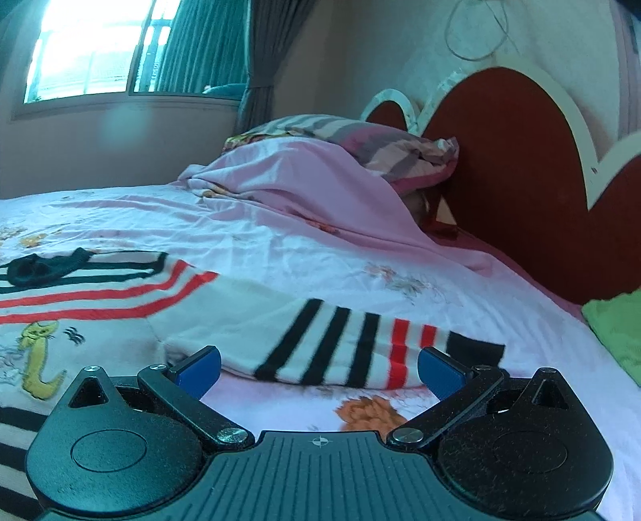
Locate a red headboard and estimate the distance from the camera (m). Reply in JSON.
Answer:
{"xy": [521, 180], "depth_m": 0.638}

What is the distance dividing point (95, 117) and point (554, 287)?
216.8cm

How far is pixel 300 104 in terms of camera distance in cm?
168.4

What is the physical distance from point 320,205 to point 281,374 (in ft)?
1.47

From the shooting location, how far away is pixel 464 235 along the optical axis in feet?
2.65

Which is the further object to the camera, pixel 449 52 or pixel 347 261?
pixel 449 52

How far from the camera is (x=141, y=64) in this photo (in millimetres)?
1226

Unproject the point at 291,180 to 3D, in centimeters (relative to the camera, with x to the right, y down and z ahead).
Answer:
(-6.2, -21.4, 62.3)

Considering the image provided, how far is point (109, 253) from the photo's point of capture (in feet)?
1.18

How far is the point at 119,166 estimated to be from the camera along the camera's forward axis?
1.34 meters

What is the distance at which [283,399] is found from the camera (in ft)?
0.72

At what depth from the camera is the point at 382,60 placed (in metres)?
1.15

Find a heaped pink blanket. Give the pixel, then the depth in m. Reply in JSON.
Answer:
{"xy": [313, 180], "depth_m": 0.630}

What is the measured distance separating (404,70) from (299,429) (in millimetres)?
1363

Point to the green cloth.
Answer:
(617, 329)

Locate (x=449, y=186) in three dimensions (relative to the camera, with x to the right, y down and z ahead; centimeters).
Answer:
(41.5, -29.8, 86.5)

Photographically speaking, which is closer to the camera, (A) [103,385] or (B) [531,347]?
(A) [103,385]

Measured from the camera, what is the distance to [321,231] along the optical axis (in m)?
0.60

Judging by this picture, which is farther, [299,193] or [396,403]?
[299,193]

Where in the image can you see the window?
(88, 48)

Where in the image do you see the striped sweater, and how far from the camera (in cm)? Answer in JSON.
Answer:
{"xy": [100, 305], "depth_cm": 26.0}

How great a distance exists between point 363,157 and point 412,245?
245mm
